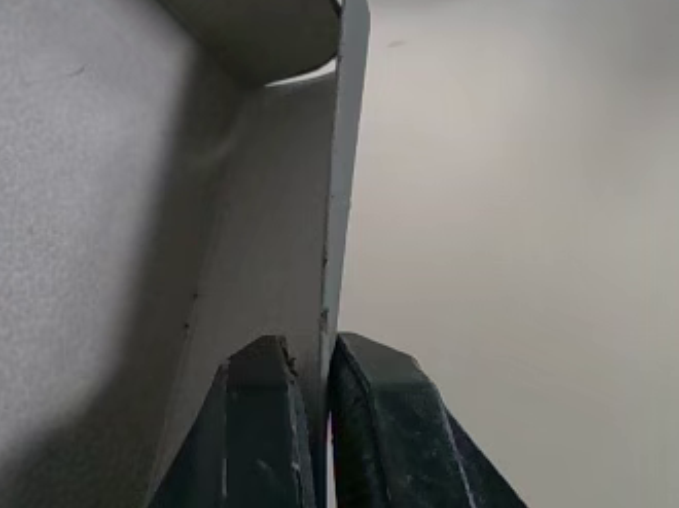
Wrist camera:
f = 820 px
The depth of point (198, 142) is 5 inches.
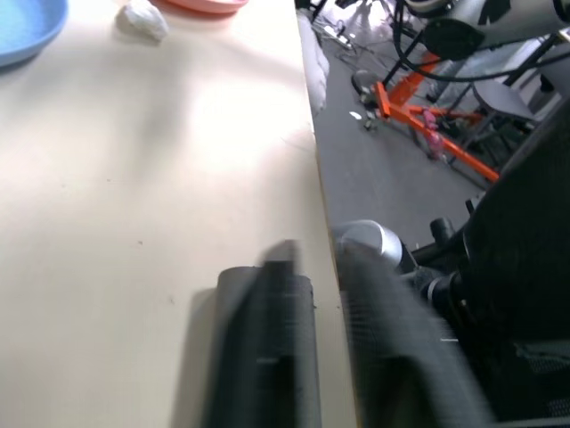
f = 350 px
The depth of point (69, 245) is 8 inches.
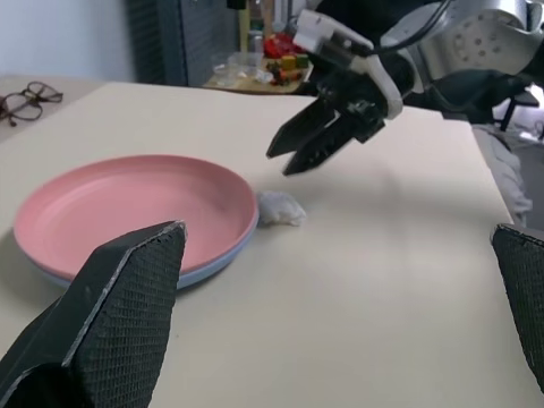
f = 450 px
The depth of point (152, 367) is 3 inches.
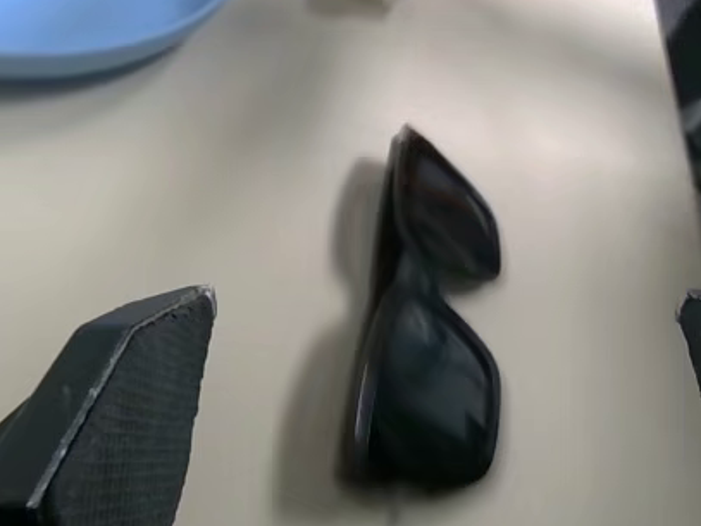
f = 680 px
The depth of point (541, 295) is 10 inches.
